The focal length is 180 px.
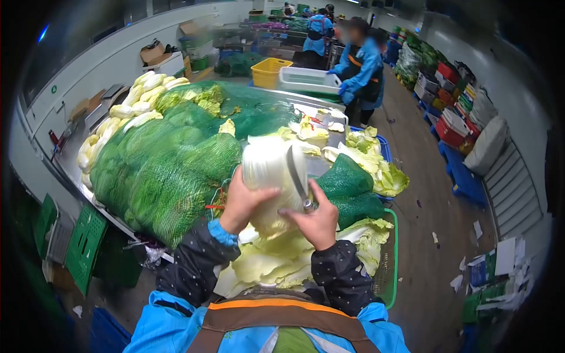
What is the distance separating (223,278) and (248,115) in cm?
78.2

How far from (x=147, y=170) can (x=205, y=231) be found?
305mm

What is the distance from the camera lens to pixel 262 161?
0.291m

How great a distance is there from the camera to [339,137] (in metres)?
0.934

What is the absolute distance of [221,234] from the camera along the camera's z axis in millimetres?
285

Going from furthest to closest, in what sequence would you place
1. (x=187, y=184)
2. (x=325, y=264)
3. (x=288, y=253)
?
(x=288, y=253), (x=187, y=184), (x=325, y=264)

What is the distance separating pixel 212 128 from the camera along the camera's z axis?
0.825 m

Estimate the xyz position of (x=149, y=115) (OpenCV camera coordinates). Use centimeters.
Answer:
(-57.3, -25.7, 58.8)

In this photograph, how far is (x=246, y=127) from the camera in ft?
2.868

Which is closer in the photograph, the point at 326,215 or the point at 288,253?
the point at 326,215

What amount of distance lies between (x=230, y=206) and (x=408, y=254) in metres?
1.807

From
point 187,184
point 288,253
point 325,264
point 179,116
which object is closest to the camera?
point 325,264

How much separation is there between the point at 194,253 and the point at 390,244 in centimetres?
102.3

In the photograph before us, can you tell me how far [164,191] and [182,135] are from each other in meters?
0.230

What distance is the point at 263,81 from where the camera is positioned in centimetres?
261.4

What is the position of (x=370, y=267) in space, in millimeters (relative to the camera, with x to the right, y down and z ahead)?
(505, 530, 862)

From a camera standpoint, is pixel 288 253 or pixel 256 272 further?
pixel 288 253

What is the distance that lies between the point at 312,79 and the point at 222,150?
1520 millimetres

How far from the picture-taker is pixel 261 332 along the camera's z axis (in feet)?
0.552

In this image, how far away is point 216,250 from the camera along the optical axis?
265 mm

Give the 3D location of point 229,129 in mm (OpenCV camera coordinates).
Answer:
(-260, -229, 843)

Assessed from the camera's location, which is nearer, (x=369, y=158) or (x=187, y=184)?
(x=187, y=184)

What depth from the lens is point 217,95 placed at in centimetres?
94.8
